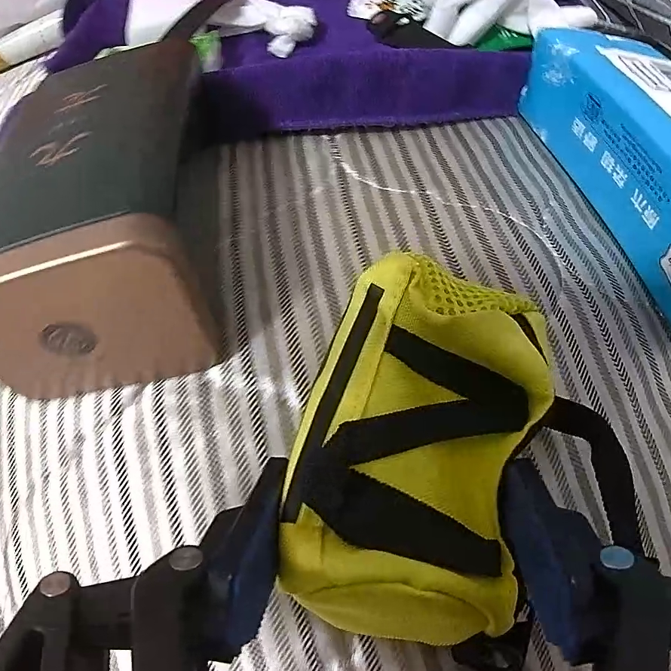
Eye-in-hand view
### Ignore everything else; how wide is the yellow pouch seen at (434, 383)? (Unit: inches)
2.0 in

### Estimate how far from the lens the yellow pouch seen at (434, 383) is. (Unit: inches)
4.4 in

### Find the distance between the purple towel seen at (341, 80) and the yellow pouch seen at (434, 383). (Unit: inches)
5.9 in

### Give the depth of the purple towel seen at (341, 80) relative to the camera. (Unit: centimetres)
18.0 cm

